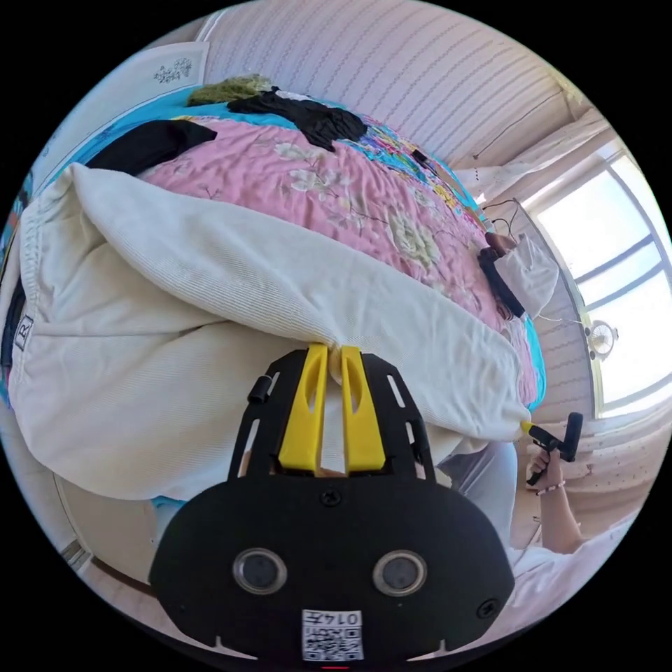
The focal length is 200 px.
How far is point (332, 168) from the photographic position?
45.0cm

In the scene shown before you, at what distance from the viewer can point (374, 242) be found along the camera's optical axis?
42.5 centimetres

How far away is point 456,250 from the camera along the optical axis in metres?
0.628

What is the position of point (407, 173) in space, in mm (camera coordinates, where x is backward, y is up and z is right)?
(-732, 848, 341)

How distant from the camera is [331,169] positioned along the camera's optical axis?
446mm

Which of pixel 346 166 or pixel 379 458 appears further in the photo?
pixel 346 166

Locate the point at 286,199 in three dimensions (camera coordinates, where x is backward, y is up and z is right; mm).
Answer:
(-344, 302, -111)

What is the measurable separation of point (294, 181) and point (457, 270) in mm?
555

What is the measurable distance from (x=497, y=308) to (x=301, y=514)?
937mm

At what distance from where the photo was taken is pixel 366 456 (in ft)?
0.207

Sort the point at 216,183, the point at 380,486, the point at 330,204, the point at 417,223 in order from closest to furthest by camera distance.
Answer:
the point at 380,486 → the point at 216,183 → the point at 330,204 → the point at 417,223

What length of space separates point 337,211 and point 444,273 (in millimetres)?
348

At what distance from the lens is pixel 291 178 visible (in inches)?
14.59

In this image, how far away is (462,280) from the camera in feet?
1.828

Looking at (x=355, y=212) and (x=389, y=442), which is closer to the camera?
(x=389, y=442)

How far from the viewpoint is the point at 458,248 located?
648mm

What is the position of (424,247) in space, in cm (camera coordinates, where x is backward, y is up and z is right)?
(-50.9, 28.1, 24.9)

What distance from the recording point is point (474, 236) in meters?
0.854

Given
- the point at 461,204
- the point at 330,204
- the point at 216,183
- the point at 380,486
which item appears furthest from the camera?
the point at 461,204

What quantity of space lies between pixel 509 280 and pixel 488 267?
0.379ft

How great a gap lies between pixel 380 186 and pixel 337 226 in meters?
0.327

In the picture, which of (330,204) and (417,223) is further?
(417,223)

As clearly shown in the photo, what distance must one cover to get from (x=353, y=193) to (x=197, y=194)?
397 millimetres
